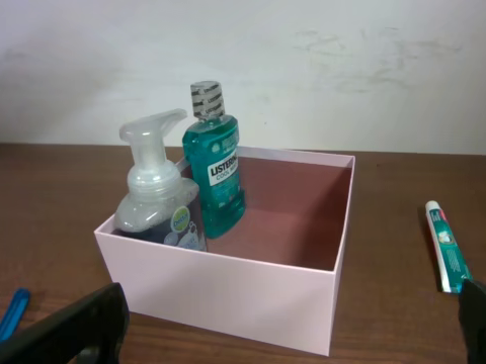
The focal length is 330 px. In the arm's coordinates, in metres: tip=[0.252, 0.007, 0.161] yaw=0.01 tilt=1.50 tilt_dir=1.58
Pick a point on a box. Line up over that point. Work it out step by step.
Box: pixel (250, 289)
Going straight down, the gripper lands: below the picture
Offset right in the picture ≈ -0.026 m
Offset up in the picture ≈ 0.107 m
Picture right, in the arm's axes = (cos(yaw), sin(yaw)) = (cos(0.01), sin(0.01)) = (1.000, 0.010)
Picture up, in the arm's axes = (-sin(yaw), cos(yaw)) = (-0.010, 1.000)
Move = offset right × picture right + offset up × picture up = -0.026 × (1.000, 0.010) + 0.107 × (-0.010, 1.000) = (-0.027, 0.107) m
Target = tip + move = (0.252, 0.007) + (-0.027, 0.107) = (0.225, 0.114) m
Distance to move = √((-0.027)² + 0.107²) = 0.110 m
Lined up to begin with (within 0.02 m)? 0.110 ≥ 0.02, so no
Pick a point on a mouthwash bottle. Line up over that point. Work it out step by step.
Mouthwash bottle: pixel (210, 141)
Going straight down, the gripper lands: below the picture
Offset right in the picture ≈ -0.078 m
Offset up in the picture ≈ 0.248 m
Picture right, in the arm's axes = (cos(yaw), sin(yaw)) = (cos(0.01), sin(0.01)) = (1.000, 0.010)
Picture up, in the arm's axes = (-sin(yaw), cos(yaw)) = (-0.010, 1.000)
Move = offset right × picture right + offset up × picture up = -0.078 × (1.000, 0.010) + 0.248 × (-0.010, 1.000) = (-0.080, 0.247) m
Target = tip + move = (0.252, 0.007) + (-0.080, 0.247) = (0.172, 0.254) m
Distance to move = √((-0.080)² + 0.247²) = 0.260 m
Lined up to begin with (within 0.02 m)? 0.260 ≥ 0.02, so no
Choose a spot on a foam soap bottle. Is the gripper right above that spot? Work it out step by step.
Foam soap bottle: pixel (158, 216)
Going straight down, the gripper lands: below the picture
Offset right in the picture ≈ -0.102 m
Offset up in the picture ≈ 0.151 m
Picture right, in the arm's axes = (cos(yaw), sin(yaw)) = (cos(0.01), sin(0.01)) = (1.000, 0.010)
Picture up, in the arm's axes = (-sin(yaw), cos(yaw)) = (-0.010, 1.000)
Move = offset right × picture right + offset up × picture up = -0.102 × (1.000, 0.010) + 0.151 × (-0.010, 1.000) = (-0.104, 0.150) m
Target = tip + move = (0.252, 0.007) + (-0.104, 0.150) = (0.148, 0.157) m
Distance to move = √((-0.104)² + 0.150²) = 0.183 m
Lined up (within 0.02 m)? 0.183 ≥ 0.02, so no
